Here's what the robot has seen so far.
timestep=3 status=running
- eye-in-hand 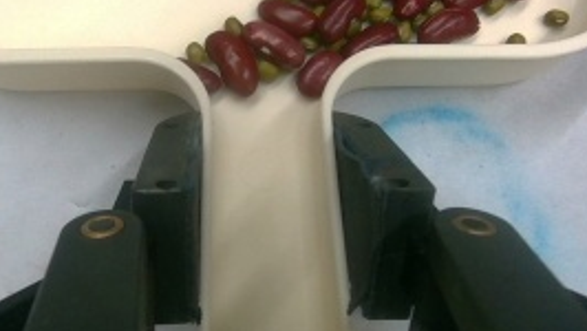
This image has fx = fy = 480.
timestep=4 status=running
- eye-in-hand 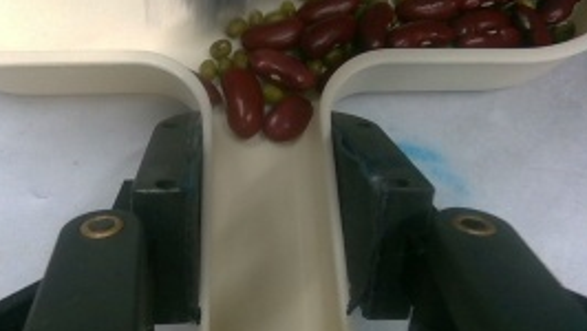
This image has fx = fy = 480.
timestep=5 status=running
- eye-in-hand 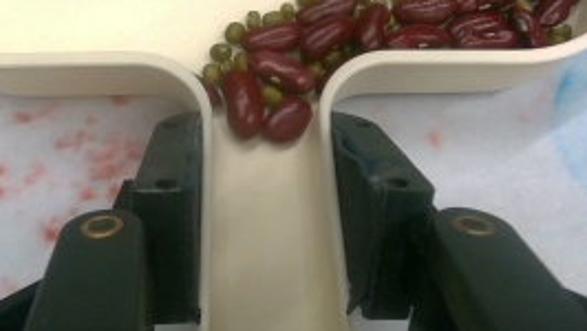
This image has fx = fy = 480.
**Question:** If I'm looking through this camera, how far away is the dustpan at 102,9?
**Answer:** About 4.5 inches.

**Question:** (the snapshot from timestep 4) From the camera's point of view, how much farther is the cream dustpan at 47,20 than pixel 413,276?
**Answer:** About 1.4 inches.

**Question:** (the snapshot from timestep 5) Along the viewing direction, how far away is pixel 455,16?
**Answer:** About 4.6 inches.

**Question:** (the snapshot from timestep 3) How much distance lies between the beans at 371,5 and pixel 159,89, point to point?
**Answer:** About 2.1 inches.

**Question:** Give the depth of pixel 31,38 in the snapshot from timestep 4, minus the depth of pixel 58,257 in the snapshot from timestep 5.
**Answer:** 1.9 inches.

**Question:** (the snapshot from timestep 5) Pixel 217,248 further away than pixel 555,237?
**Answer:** No.

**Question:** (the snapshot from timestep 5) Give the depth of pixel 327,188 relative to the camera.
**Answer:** About 3.8 inches.

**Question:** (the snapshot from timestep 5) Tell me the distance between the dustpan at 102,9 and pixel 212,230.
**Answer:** About 2.5 inches.

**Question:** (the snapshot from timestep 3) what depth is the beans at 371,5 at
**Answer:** About 4.5 inches.

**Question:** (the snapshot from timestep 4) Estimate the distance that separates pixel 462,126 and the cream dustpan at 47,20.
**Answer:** About 4.1 inches.

